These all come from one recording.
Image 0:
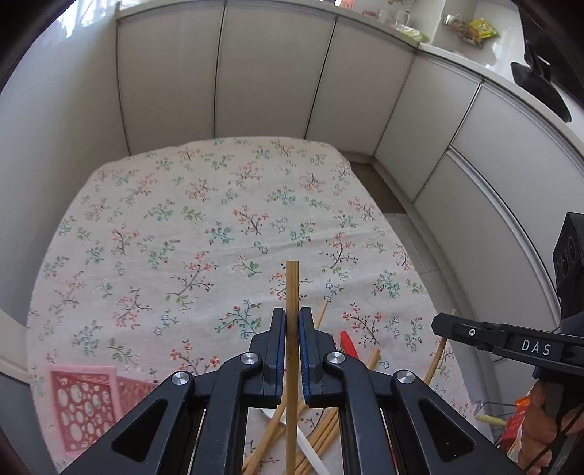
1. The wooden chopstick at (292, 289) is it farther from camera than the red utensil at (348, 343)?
no
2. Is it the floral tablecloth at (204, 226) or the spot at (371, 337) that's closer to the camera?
the spot at (371, 337)
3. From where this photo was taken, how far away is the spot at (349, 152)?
41.5 in
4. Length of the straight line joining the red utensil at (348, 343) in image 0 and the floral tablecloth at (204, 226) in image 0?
9.8 in
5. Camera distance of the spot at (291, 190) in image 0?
15.1 in
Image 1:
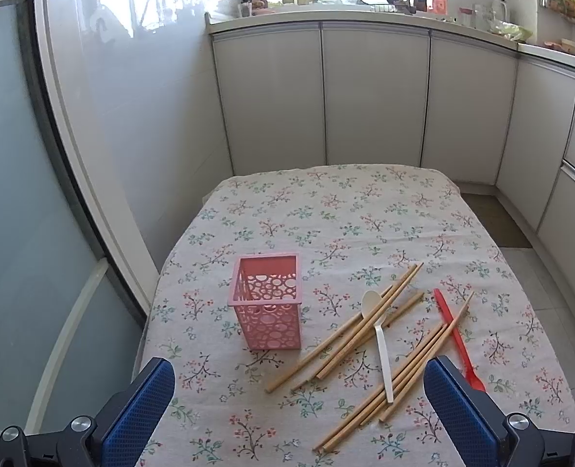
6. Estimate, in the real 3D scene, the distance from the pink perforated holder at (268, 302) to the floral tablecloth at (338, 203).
15.0 in
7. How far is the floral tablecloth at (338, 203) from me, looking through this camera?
25.0 in
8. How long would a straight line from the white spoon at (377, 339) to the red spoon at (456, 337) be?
4.5 in
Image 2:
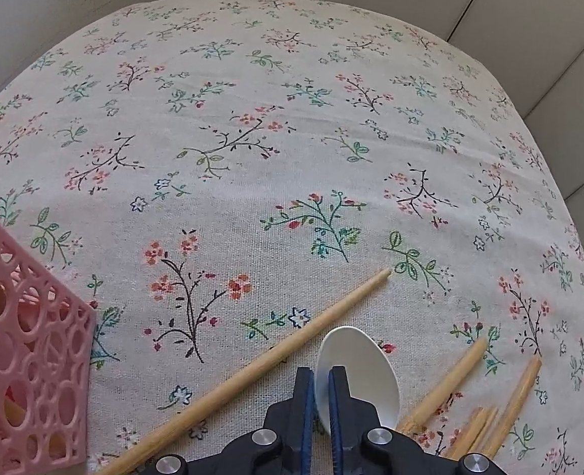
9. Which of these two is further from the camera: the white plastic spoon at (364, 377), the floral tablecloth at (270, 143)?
the floral tablecloth
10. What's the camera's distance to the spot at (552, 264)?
7.3 in
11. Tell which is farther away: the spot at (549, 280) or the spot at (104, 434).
the spot at (549, 280)
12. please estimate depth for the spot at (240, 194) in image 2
6.5 in
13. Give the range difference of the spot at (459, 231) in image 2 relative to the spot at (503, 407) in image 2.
2.2 in
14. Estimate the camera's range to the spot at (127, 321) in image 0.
8.0 in
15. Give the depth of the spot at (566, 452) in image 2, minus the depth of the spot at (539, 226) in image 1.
-28.7 in
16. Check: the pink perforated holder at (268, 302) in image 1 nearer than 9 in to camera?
no
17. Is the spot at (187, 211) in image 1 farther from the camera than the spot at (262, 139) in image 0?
yes
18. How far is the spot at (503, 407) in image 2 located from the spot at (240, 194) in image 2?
7.5 in
